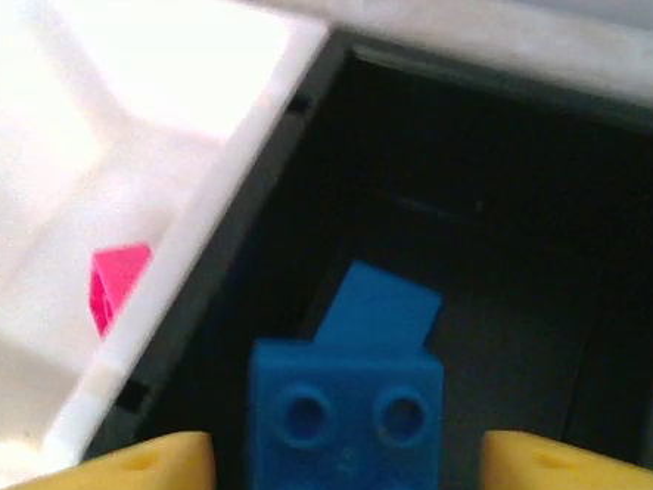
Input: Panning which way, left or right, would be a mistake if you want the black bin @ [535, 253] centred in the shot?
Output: left
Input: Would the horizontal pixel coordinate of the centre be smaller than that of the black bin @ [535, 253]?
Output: yes
